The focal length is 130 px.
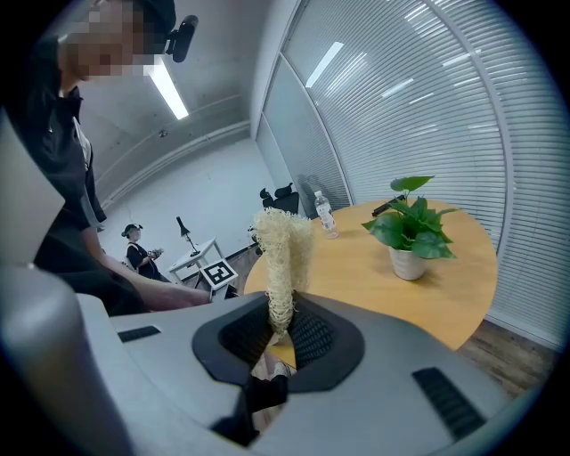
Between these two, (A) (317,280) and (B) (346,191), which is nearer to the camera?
(A) (317,280)

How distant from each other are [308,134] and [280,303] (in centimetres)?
159.1

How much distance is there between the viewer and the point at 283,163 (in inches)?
88.89

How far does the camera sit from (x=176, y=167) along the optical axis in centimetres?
266.1

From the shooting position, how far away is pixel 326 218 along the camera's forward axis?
1.916 ft

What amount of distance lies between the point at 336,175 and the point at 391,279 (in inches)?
45.73

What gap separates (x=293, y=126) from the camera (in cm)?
143.0

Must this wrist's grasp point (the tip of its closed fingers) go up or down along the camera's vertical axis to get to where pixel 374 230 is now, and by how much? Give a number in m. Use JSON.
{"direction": "up", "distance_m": 0.044}

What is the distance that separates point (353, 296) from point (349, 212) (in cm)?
67.6

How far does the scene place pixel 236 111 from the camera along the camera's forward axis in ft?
7.871

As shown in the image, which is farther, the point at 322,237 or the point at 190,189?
the point at 190,189

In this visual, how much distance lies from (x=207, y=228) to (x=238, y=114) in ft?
9.241

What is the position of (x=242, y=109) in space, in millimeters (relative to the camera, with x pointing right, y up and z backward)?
(-940, 2601, -2390)

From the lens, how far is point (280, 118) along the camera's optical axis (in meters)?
1.569

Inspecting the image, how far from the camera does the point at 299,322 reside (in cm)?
7.9

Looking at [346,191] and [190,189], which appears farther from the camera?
[190,189]

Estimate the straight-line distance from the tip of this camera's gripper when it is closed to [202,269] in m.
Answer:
0.240

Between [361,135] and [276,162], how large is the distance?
200.2cm

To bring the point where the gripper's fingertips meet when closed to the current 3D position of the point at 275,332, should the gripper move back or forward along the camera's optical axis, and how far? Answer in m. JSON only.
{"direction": "back", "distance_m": 0.019}

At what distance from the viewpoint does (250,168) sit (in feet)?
10.183

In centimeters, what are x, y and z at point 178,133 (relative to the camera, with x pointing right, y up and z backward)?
(-229.0, 200.3, -210.1)

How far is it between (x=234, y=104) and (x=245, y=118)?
45.3cm

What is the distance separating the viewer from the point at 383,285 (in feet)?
0.878

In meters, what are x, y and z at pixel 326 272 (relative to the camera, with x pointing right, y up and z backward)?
(0.136, -0.154, -0.413)

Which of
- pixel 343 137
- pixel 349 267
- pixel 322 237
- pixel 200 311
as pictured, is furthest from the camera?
pixel 343 137

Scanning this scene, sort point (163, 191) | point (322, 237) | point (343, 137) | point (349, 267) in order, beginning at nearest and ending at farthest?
point (349, 267), point (322, 237), point (343, 137), point (163, 191)

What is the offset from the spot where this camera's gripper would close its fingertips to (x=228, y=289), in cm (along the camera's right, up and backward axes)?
(-11.0, -8.1, -14.7)
